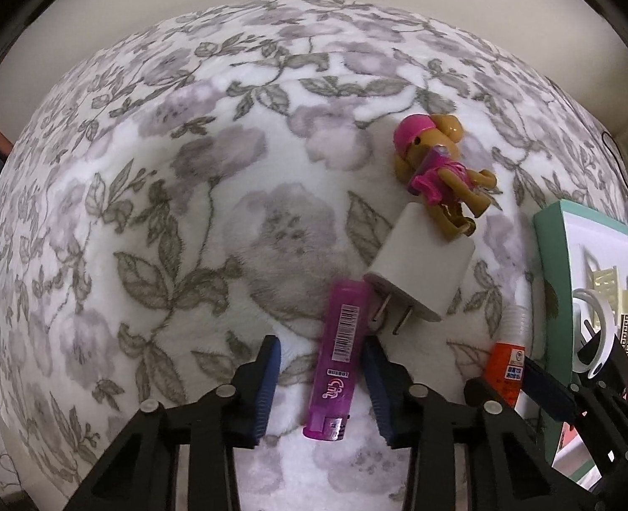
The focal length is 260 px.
Query: Not the pixel distance, the real one: how far is point (x=398, y=488) from point (x=372, y=172), in inches? Roughly is fine. Tell me briefly.
Result: About 8 in.
Query: What's the depth to the floral blanket near (x=186, y=224), in inches? Roughly is fine. Tell me briefly.
Result: Estimated at 6 in.
